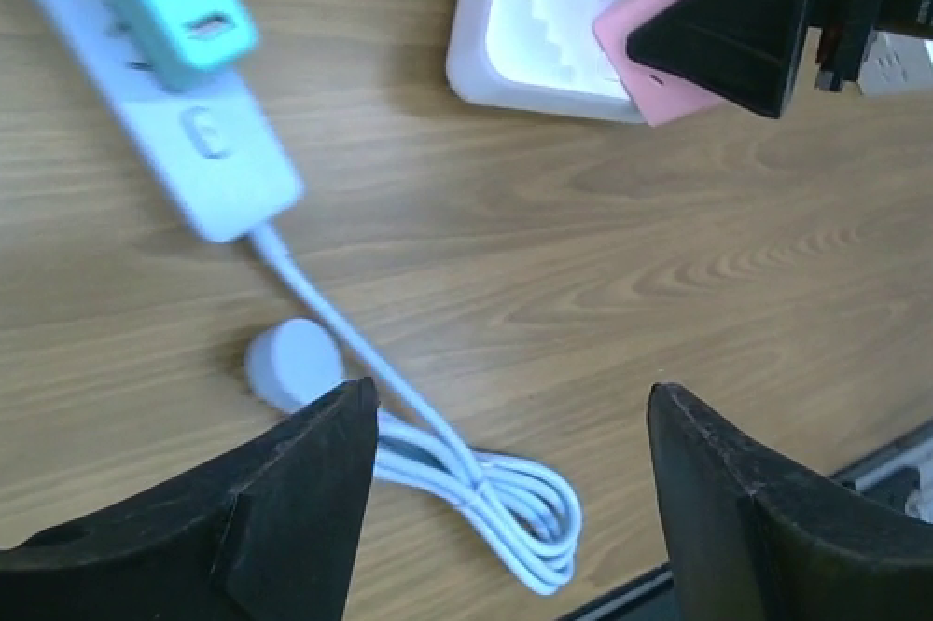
If the robot turns its camera a little to the left, does the teal plug move toward the middle of the view?
yes

To spot the pale blue power strip near the beginning of an edge-to-edge sweep of the photo, should the sweep begin at the left or right edge?
left

